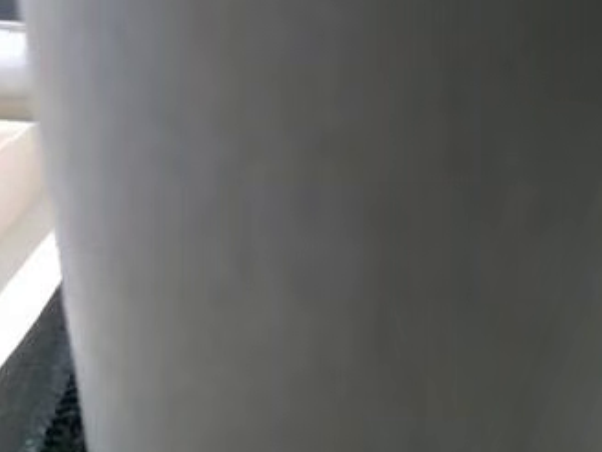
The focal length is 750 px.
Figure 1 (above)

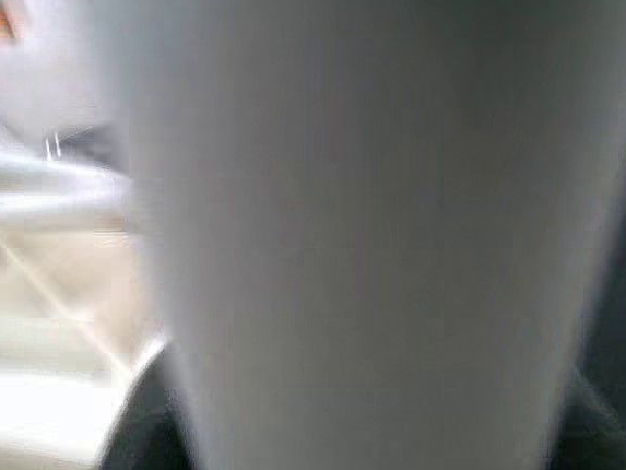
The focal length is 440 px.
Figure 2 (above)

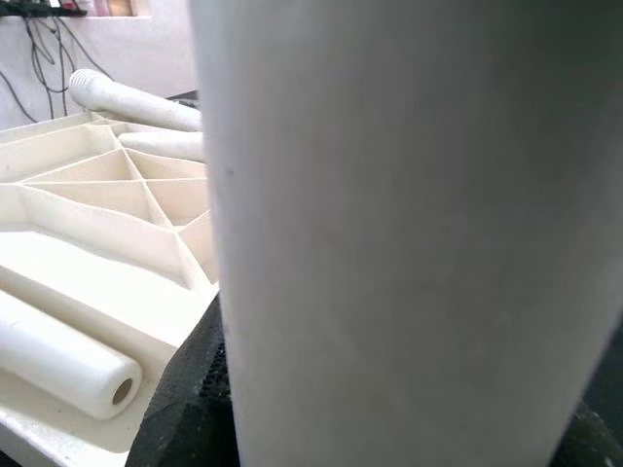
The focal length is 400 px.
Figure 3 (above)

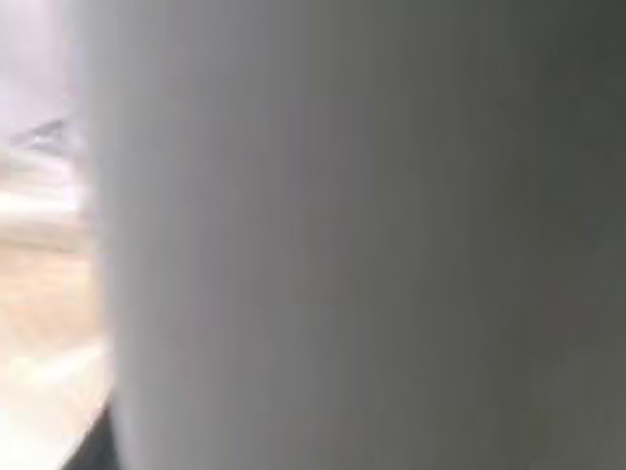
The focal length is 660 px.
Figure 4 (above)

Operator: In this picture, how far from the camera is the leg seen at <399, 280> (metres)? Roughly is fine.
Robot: 0.05
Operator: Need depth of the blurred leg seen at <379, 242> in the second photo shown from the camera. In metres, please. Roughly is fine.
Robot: 0.05
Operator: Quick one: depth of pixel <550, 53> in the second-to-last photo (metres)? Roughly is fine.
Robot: 0.04
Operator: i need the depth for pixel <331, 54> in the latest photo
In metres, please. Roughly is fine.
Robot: 0.04
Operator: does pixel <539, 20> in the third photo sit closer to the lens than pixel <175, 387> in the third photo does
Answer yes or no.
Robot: yes
